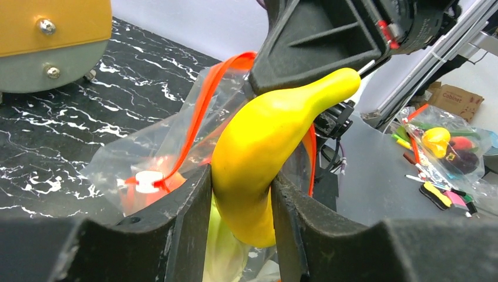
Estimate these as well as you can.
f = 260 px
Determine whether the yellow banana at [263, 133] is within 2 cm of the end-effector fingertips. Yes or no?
no
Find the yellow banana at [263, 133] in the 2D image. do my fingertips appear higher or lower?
lower
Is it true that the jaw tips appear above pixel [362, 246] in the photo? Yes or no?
yes
